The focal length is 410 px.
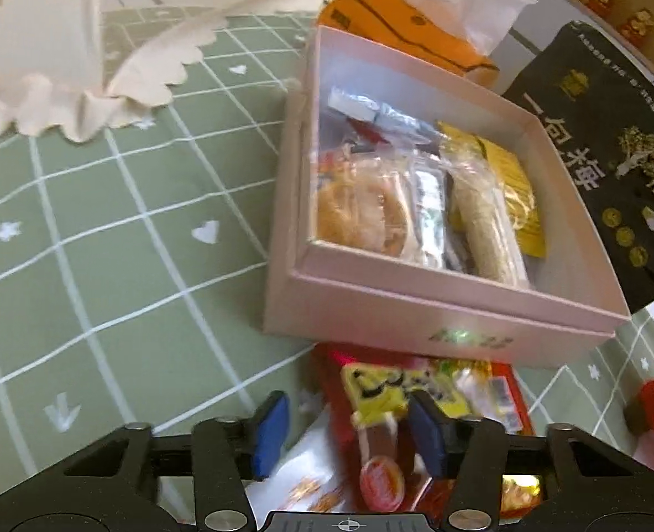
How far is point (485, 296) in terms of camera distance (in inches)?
6.43

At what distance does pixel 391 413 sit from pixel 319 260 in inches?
2.77

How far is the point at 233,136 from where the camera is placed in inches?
9.96

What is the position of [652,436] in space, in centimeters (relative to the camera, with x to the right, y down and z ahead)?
(26.7, 13.4, 23.9)

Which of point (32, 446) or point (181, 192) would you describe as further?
point (181, 192)

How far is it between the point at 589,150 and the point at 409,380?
0.265 m

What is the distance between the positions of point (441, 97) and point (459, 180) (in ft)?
0.289

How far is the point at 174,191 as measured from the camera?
21.1cm

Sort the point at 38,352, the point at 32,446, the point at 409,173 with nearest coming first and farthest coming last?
the point at 32,446
the point at 38,352
the point at 409,173

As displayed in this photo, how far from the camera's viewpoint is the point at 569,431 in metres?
0.082

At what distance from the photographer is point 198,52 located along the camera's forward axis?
0.985ft

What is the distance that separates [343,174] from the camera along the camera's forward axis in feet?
0.698

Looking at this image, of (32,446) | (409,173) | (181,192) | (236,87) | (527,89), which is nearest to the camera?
(32,446)

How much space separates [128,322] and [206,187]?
0.090 m

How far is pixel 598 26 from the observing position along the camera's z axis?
0.772 m

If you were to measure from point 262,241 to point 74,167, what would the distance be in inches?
4.65

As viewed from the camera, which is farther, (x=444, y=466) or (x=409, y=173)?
(x=409, y=173)

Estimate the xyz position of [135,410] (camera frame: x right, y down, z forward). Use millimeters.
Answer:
(-77, 56, 145)

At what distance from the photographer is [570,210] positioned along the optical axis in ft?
0.831

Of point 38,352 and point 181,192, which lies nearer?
point 38,352

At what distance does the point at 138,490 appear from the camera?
65mm

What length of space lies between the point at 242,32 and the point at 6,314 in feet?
1.047

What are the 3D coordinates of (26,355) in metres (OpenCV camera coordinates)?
(-0.128, 0.035, 0.139)
